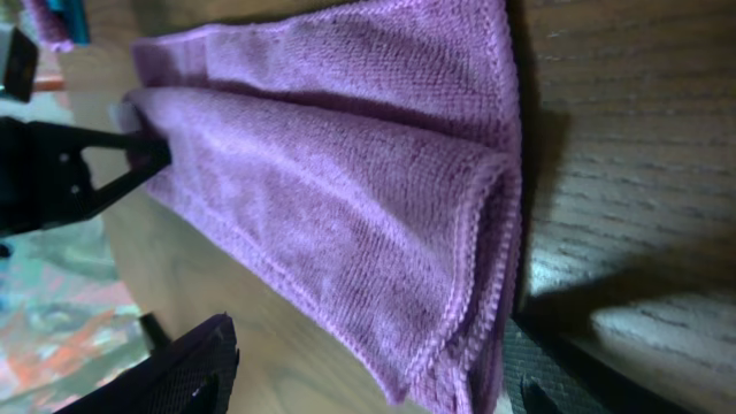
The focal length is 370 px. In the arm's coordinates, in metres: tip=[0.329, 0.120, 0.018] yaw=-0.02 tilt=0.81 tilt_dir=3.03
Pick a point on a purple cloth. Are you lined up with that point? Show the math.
Purple cloth: at (334, 114)
Where the gripper would land if lowered vertically: (422, 304)
Offset right in the picture ≈ -0.044 m
Offset up in the picture ≈ 0.051 m
Picture right, in the arm's axes = (cos(yaw), sin(yaw)) = (cos(-0.02), sin(-0.02)) = (1.000, -0.020)
Picture up, in the arm's axes = (-sin(yaw), cos(yaw)) = (0.020, 1.000)
Move = offset right · picture right + offset up · picture up = -0.044 · (1.000, -0.020) + 0.051 · (0.020, 1.000) = (-0.043, 0.052) m
Target = tip + move = (0.329, 0.120) + (-0.043, 0.052) = (0.286, 0.172) m
Distance to move = √((-0.043)² + 0.052²) = 0.067 m
Lined up (within 0.02 m)? 0.067 ≥ 0.02, so no
